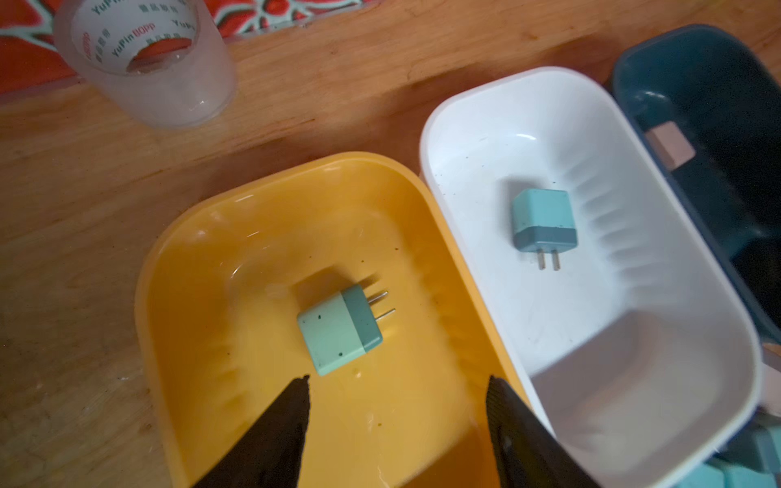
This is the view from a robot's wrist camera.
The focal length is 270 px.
The way the teal plug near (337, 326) must go, vertically in the frame, to land at the yellow tray near (340, 221) is up.
The gripper backs away from the yellow tray near (340, 221) by moving to the right.
To line the teal plug up with the gripper, the robot's other arm would have to move it in this image to the right.
